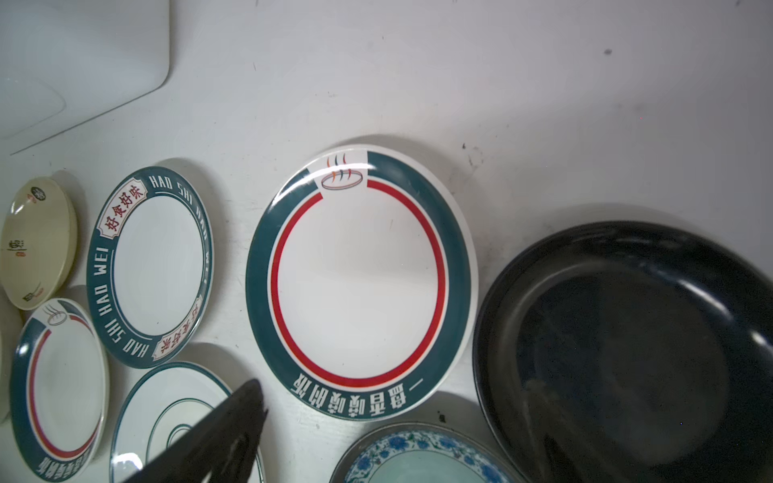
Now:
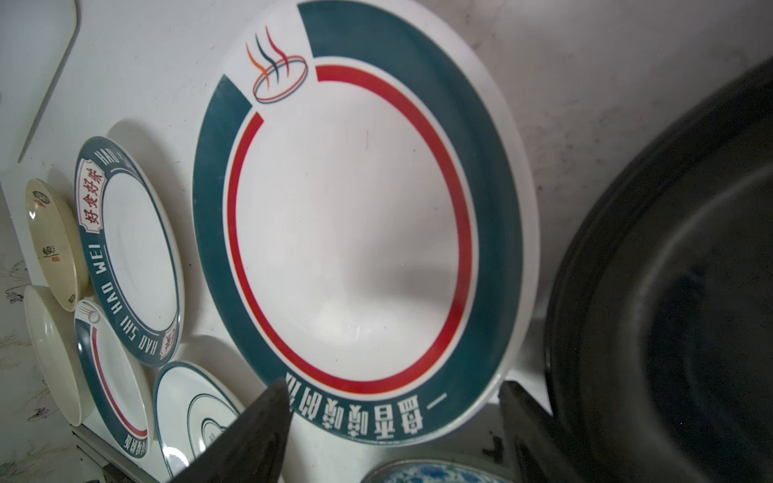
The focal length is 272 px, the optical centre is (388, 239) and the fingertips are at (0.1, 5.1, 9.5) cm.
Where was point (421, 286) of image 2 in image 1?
[412, 314]
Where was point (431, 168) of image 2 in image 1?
[427, 247]
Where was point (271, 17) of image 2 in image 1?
[349, 150]
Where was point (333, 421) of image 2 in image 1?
[336, 408]
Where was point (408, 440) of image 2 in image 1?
[393, 413]
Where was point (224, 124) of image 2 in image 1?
[293, 194]
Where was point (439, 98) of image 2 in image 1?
[435, 214]
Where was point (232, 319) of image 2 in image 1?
[261, 331]
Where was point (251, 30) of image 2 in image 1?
[333, 152]
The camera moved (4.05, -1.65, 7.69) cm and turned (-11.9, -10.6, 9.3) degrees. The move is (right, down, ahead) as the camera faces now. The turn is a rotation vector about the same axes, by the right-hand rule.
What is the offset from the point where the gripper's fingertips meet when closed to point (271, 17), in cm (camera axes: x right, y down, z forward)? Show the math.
In image 1: (349, 150)
Lens distortion: small
Without the rotation = (349, 150) rotated by (11.9, 10.6, -9.3) degrees = (379, 88)
Disparity in x = 379 - 271 = 108 px
Pixels from centre = 379 - 388 = -9 px
Depth = (focal length * move right - pixels from centre * move ahead) / disparity = (272 * 4.05 - (-9) * 7.69) / 108 = (1101.6 - (-69.21)) / 108 = 1170.81 / 108 = 10.8 cm
Right of the camera ≈ -4.7 cm
Down from the camera ≈ -8.3 cm
Offset = (right, down, depth) - fingertips = (-4.7, -8.3, 10.8) - (0.1, 5.1, 9.5) = (-4.8, -13.4, 1.3) cm
Between the fingers? no
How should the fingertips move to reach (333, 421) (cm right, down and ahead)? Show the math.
In image 1: (336, 408)
Lens distortion: small
Without the rotation = (336, 408) rotated by (11.9, 10.6, -9.3) degrees = (410, 338)
Disparity in y = 338 - 421 = -83 px
Pixels from centre = 338 - 239 = 99 px
Depth = (focal length * move down - pixels from centre * move ahead) / disparity = (272 * (-1.65) - 99 * 7.69) / (-83) = (-448.8 - 761.31) / (-83) = -1210.11 / (-83) = 14.6 cm
Right of the camera ≈ -3.0 cm
Down from the camera ≈ 9.1 cm
Offset = (right, down, depth) - fingertips = (-3.0, 9.1, 14.6) - (0.1, 5.1, 9.5) = (-3.1, 4.0, 5.1) cm
Between the fingers? no
